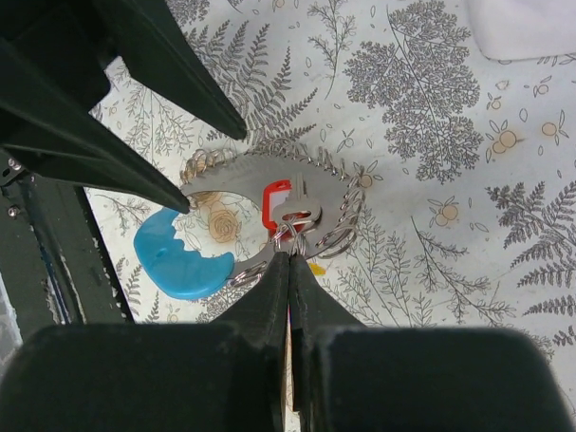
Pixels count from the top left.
Comparing how far the point at (x=544, y=140) and the point at (x=333, y=324) are from the camera, the nearer is the point at (x=333, y=324).
The range from the camera to the point at (x=306, y=42) is 29 cm.
The distance between the lens and the point at (x=190, y=63) is 16 cm.
